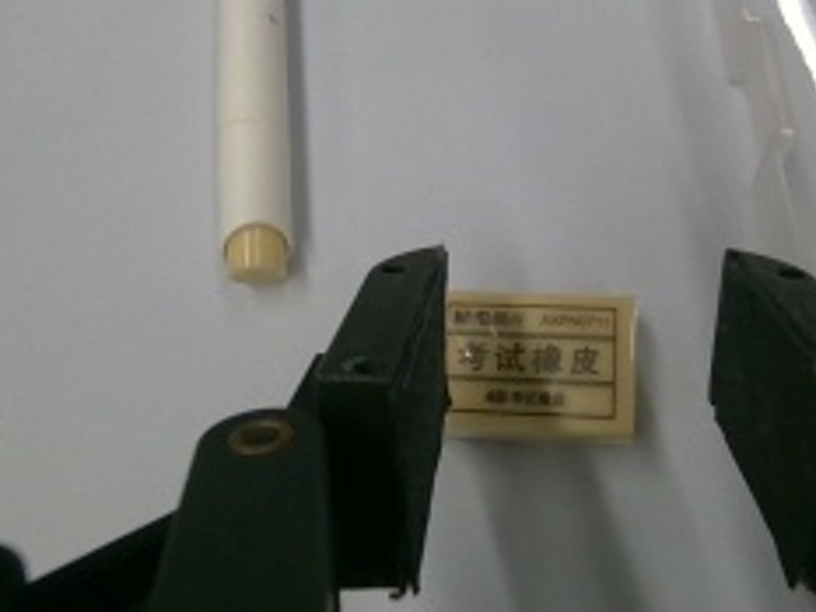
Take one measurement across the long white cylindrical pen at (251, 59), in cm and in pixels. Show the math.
Real span ≈ 1.2 cm
Edge pixels: (218, 59), (285, 59)
Span in the image = 285 - 218 = 67 px
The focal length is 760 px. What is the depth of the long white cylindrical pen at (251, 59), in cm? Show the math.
Depth = focal length * real span / span in the image = 760 * 1.2 / 67 = 13.6 cm
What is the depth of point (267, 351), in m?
0.137
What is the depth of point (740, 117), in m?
0.143
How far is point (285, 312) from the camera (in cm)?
13.9
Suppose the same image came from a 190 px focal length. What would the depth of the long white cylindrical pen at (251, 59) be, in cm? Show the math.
Depth = focal length * real span / span in the image = 190 * 1.2 / 67 = 3.4 cm
